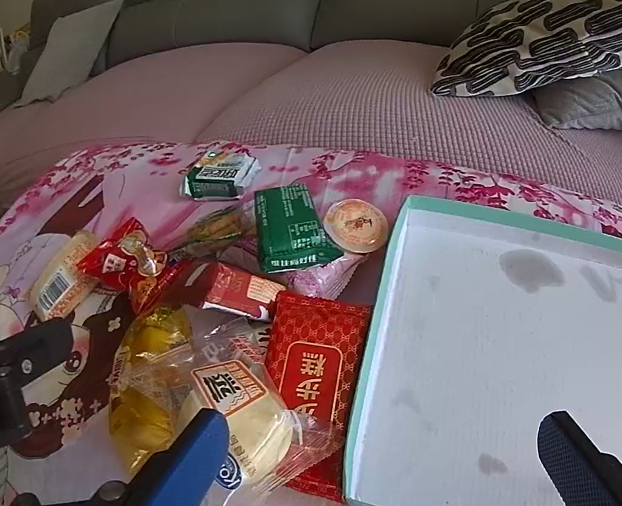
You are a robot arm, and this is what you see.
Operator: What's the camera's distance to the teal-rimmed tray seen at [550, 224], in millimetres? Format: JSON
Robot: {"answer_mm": 263}
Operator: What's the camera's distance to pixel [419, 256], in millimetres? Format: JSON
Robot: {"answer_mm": 283}
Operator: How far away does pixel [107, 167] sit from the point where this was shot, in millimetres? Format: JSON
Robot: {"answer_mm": 448}
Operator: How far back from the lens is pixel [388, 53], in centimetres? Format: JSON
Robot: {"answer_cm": 67.9}
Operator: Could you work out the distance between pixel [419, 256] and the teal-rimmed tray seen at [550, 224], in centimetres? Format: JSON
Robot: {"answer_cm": 11.7}
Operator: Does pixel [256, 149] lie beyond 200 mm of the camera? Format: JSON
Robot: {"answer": true}
